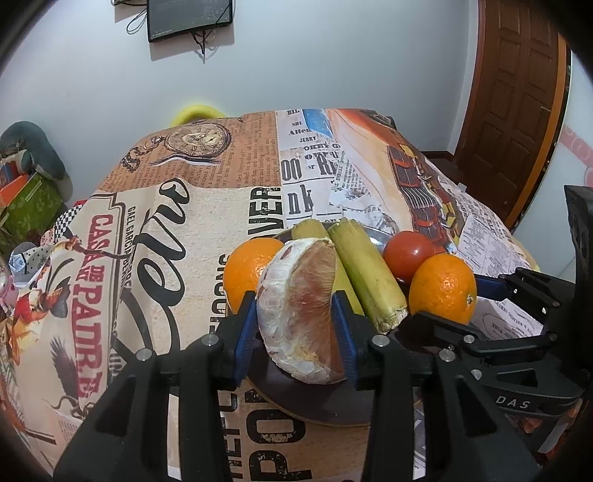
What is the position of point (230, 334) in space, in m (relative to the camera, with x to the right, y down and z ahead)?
(-0.026, 0.038, 0.081)

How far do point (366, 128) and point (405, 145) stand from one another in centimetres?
9.1

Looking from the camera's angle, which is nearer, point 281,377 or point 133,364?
point 133,364

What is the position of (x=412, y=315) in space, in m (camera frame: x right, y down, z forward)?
(0.084, 0.055, 0.144)

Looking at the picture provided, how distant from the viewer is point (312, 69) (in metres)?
0.975

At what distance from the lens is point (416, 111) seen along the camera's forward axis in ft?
4.437

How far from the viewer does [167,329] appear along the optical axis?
6.37 inches

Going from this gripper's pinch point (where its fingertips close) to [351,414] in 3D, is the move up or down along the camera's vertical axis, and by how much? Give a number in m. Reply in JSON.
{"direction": "down", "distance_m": 0.078}

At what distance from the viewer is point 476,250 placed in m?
0.228

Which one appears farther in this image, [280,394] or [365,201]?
[365,201]

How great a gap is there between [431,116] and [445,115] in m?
0.198

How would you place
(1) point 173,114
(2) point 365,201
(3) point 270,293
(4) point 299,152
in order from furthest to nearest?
(1) point 173,114
(4) point 299,152
(2) point 365,201
(3) point 270,293

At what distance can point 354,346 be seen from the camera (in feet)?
0.244

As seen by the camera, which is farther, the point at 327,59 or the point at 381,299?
the point at 327,59

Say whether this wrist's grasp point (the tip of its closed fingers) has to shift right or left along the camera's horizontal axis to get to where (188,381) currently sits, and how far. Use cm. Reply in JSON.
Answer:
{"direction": "left", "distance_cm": 3.3}

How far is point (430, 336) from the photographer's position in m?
0.116

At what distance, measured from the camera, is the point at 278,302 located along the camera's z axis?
101 mm

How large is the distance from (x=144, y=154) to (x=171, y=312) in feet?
1.010

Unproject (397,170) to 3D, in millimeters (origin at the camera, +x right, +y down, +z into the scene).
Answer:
(163, -111, 335)

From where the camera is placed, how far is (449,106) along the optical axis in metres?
1.387

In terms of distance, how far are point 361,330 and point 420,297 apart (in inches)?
3.10

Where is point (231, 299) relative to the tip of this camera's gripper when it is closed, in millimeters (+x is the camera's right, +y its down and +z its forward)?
(-39, 2, 1)

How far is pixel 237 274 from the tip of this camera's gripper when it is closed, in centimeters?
3.8

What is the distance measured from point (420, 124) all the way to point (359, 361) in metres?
1.925

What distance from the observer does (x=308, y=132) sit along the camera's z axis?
40.7cm

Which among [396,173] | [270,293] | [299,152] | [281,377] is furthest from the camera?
[299,152]

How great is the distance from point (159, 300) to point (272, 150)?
30.6 cm
